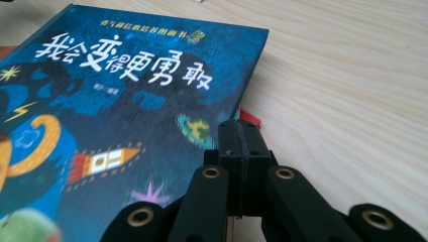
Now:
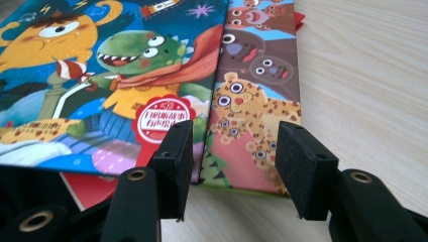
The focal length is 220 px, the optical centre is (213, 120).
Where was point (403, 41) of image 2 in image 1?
[392, 160]
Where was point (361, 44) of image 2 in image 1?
[336, 164]
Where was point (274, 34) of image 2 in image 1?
hidden
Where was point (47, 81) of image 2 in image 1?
out of view
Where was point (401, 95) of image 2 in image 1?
out of view
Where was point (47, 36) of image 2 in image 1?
out of view
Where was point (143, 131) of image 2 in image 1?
out of view
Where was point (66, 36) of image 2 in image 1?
out of view
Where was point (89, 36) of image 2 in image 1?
out of view
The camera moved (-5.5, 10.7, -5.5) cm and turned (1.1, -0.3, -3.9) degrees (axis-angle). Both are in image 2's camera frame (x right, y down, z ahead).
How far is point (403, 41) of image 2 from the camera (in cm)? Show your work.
In image 1: (392, 160)
Lens distortion: small
Corrected for the turn = (392, 160) rotated by (-1.1, 0.3, 3.9) degrees = (391, 177)
Shift in y = 177 − 41 = 136 px
Pixels from centre = 177 − 120 = 57 px
Depth = (focal length × move down − pixels from centre × move ahead) / shift = (220 × 10.7 − 57 × (-5.5)) / 136 = (2354 − (-313.5)) / 136 = 2667.5 / 136 = 19.6 cm
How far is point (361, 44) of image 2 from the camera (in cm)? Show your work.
In image 1: (336, 164)
Lens distortion: small
Corrected for the turn = (336, 164) rotated by (-1.1, 0.3, 3.9) degrees = (335, 177)
Shift in y = 177 − 44 = 133 px
Pixels from centre = 177 − 120 = 57 px
Depth = (focal length × move down − pixels from centre × move ahead) / shift = (220 × 10.7 − 57 × (-5.5)) / 133 = (2354 − (-313.5)) / 133 = 2667.5 / 133 = 20.1 cm
